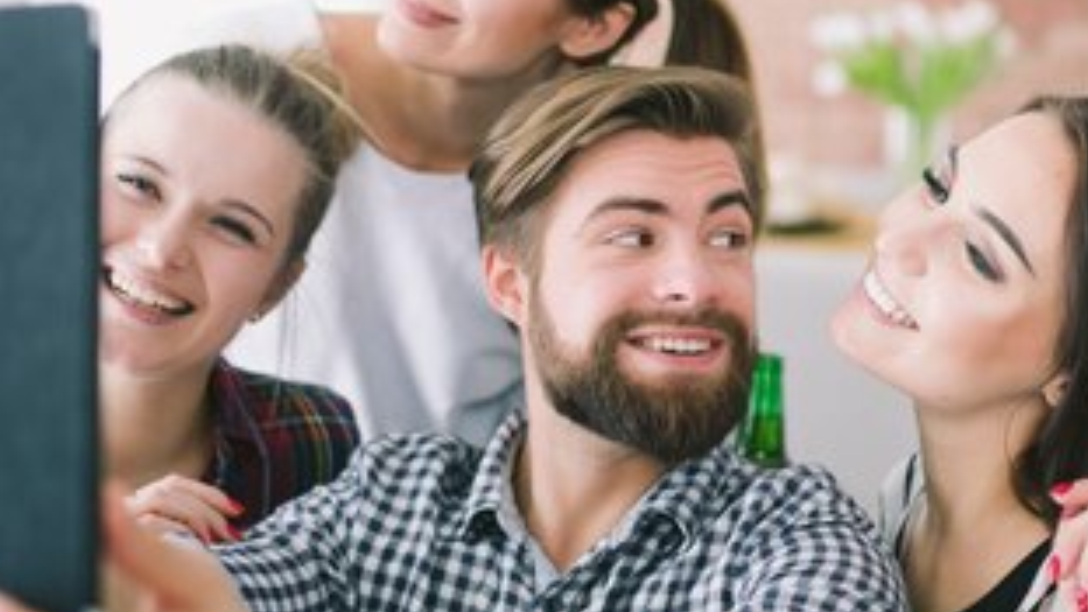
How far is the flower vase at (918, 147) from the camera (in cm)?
452.0
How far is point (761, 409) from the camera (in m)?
1.872
